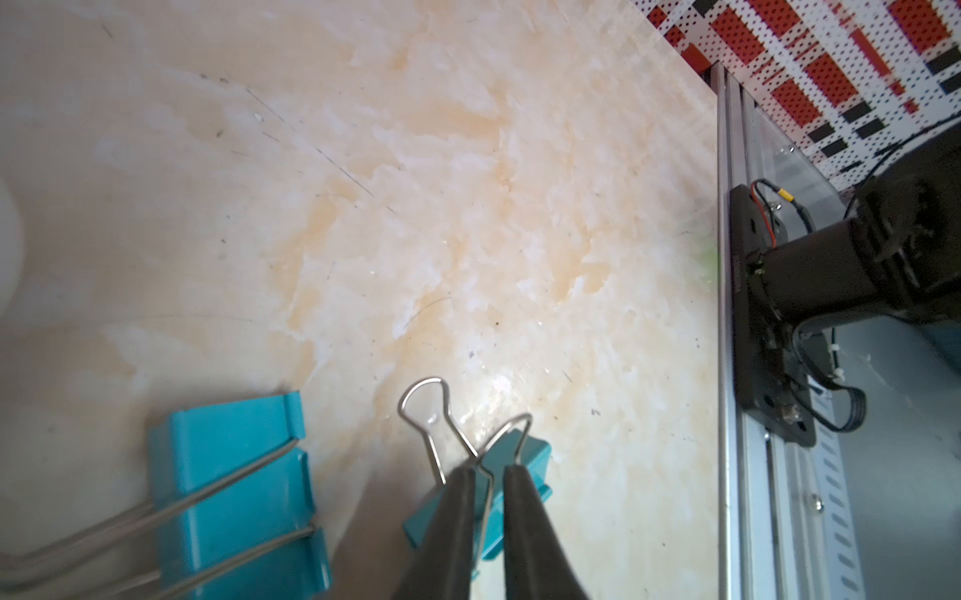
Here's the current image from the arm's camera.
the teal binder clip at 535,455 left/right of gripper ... right
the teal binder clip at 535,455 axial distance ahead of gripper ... 0.018m
